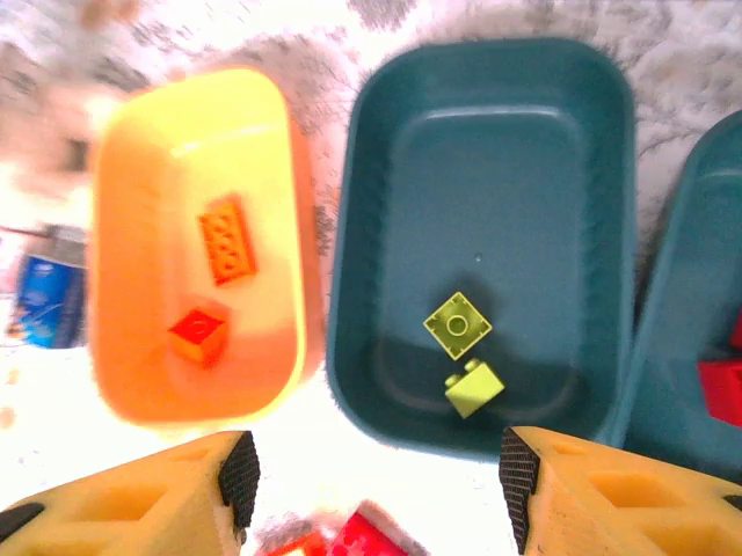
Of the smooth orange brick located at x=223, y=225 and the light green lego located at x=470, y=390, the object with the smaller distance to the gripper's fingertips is the light green lego.
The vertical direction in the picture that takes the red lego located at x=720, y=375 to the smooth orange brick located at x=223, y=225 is up.
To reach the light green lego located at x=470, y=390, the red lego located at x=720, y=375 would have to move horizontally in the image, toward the left.
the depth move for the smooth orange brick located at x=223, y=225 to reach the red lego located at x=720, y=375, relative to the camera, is closer
